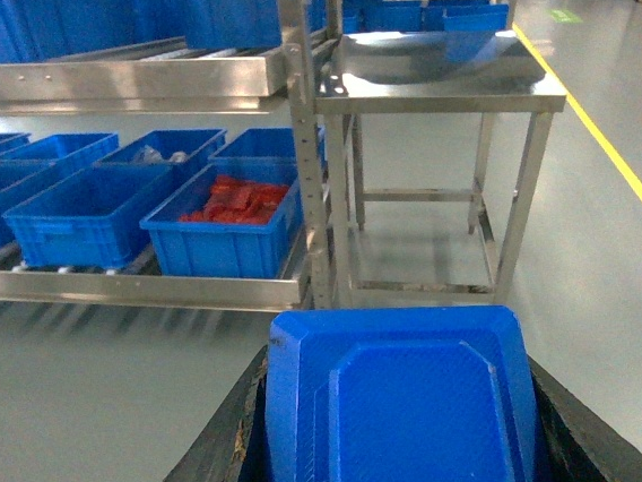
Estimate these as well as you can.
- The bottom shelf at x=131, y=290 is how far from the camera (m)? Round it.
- The depth is 1.27 meters.
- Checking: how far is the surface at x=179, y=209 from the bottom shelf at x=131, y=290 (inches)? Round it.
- Looks like 10 inches.
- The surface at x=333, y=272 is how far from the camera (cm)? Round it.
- 138 centimeters or so.
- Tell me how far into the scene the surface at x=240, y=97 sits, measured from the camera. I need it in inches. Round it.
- I'd estimate 35 inches.
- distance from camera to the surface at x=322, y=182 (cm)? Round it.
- The depth is 121 centimeters.
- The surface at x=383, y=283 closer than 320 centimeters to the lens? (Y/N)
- Y.
